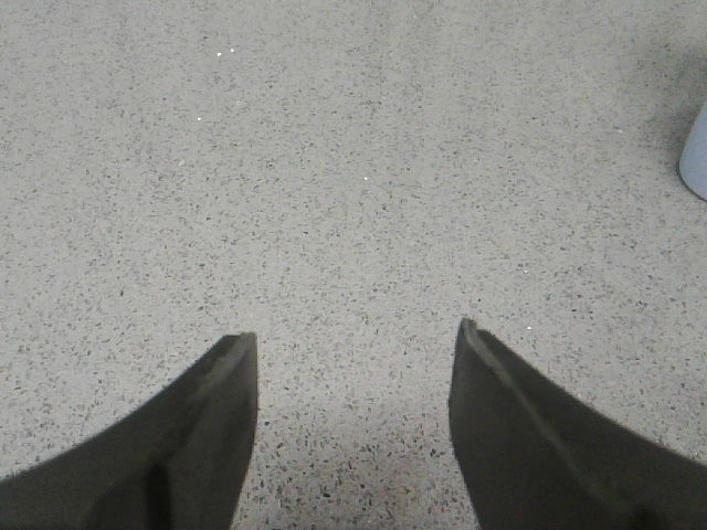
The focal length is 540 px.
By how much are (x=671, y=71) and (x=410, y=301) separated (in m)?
0.310

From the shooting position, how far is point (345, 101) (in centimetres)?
41.8

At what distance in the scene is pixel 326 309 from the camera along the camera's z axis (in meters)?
0.318

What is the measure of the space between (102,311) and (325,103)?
0.217 meters

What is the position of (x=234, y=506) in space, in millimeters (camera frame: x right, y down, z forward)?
(-23, 51, 104)

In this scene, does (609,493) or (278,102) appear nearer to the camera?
(609,493)

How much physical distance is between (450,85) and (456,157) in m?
0.076

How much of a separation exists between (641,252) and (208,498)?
0.331 meters

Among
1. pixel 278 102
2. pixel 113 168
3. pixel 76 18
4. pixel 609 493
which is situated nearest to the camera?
pixel 609 493

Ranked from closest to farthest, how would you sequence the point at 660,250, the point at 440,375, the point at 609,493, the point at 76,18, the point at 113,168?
the point at 609,493, the point at 440,375, the point at 660,250, the point at 113,168, the point at 76,18

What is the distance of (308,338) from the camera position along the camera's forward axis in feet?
1.011

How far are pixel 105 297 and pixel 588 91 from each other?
0.380 metres

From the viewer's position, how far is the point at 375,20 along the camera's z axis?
475 millimetres

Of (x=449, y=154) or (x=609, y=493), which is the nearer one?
(x=609, y=493)

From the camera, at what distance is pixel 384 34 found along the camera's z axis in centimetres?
46.5

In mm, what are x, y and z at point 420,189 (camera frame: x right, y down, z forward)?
(45, -35, 371)

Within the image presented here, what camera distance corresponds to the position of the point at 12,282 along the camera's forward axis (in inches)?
12.77

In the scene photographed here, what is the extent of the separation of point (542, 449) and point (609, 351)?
259 millimetres

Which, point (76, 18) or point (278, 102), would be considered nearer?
point (278, 102)

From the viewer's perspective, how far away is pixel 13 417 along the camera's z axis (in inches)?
11.04

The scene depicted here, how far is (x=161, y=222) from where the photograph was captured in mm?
351

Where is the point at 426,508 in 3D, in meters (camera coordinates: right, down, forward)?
(0.035, 0.129, 0.262)

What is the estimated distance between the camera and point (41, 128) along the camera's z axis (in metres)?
0.394
